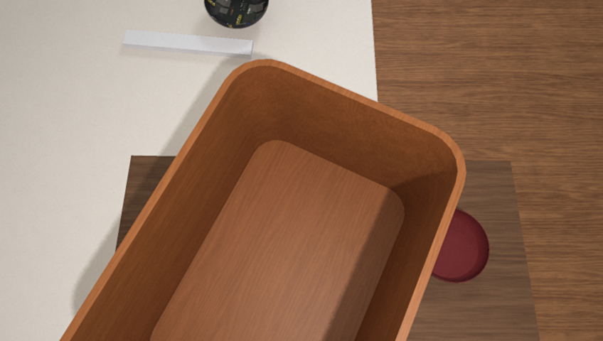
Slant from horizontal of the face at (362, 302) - 0°
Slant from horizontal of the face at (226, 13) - 1°
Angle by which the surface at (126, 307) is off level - 90°
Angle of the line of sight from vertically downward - 18°
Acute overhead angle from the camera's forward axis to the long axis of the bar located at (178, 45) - 84°
